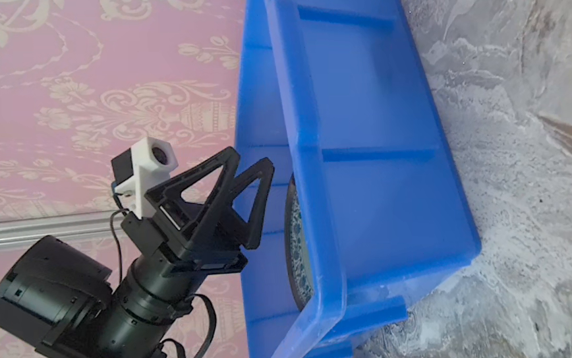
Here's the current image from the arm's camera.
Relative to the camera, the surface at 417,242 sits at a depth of 22 cm.
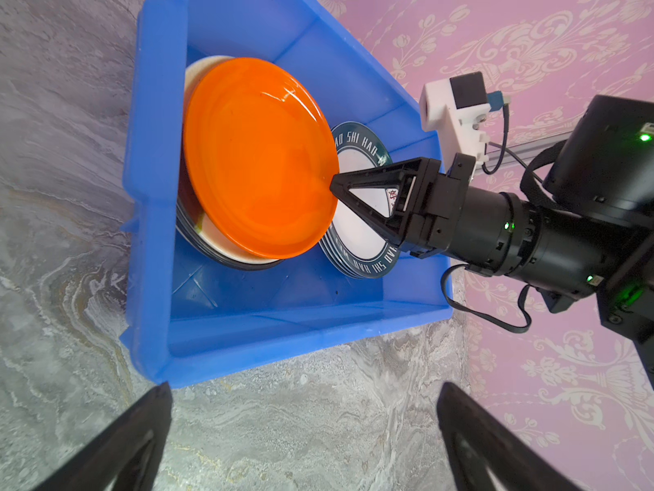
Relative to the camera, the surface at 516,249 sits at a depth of 21 cm.
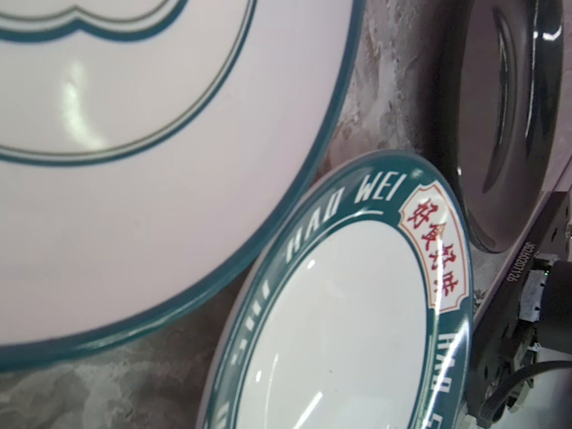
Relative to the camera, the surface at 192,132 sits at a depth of 10 cm.
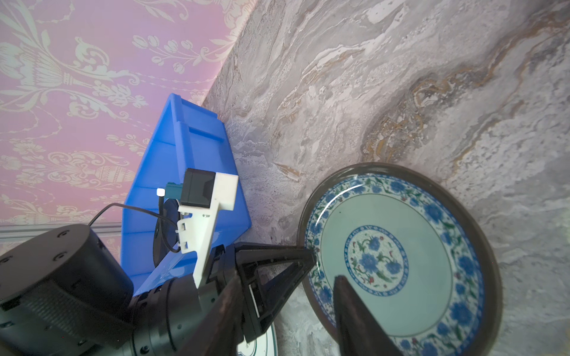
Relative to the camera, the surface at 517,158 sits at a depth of 13 cm.
